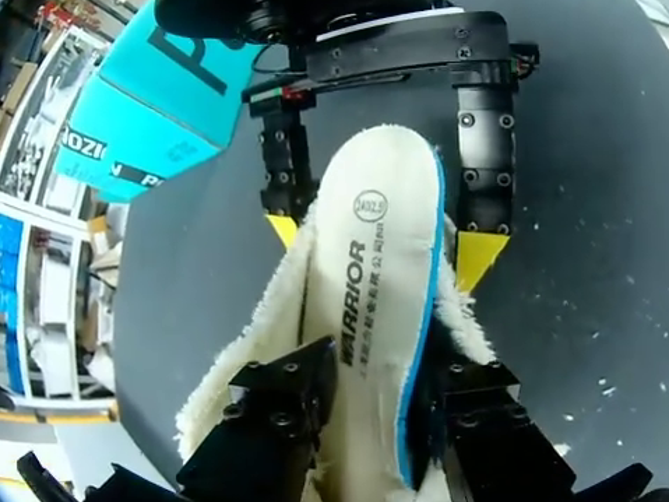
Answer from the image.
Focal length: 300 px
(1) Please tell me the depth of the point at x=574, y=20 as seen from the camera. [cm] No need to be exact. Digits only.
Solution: 11
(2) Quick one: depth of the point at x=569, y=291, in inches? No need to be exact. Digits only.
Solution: 4
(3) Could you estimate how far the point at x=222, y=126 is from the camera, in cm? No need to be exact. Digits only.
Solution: 26
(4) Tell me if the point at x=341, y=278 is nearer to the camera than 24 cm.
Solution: Yes.
